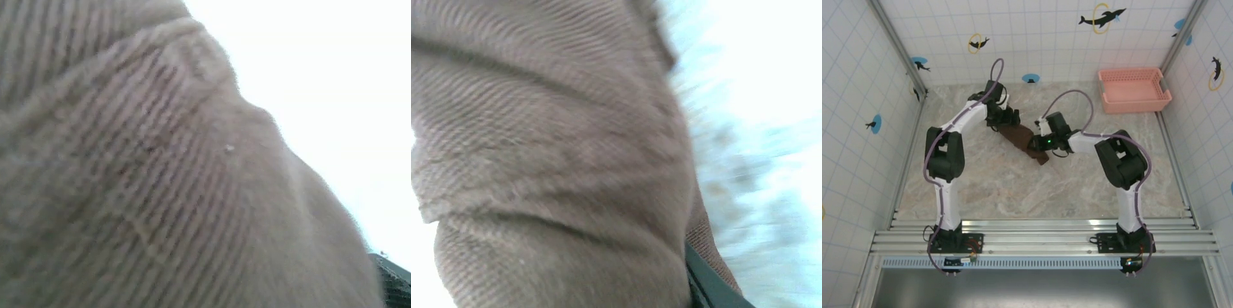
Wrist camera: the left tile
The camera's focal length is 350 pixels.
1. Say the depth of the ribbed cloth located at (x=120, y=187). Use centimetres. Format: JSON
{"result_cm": 6}
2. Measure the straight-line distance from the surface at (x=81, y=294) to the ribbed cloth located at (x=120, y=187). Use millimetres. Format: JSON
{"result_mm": 18}
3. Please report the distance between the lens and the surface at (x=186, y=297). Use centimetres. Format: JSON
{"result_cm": 6}
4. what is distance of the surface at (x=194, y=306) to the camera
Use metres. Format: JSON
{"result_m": 0.06}
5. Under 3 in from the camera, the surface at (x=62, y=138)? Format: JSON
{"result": true}
